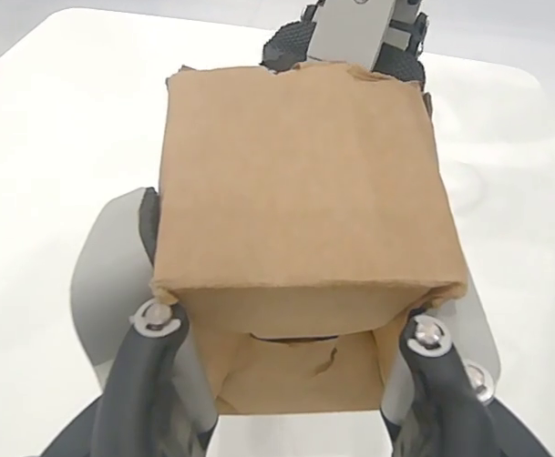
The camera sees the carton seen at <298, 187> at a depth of 10.4 cm.
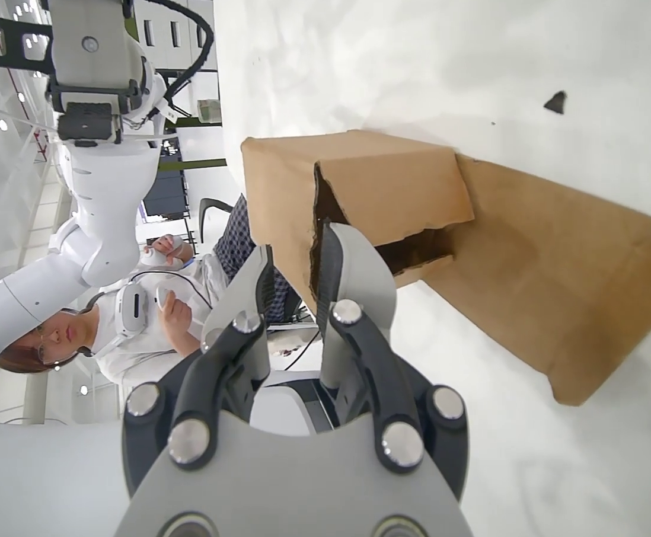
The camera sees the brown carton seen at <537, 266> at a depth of 11.6 cm.
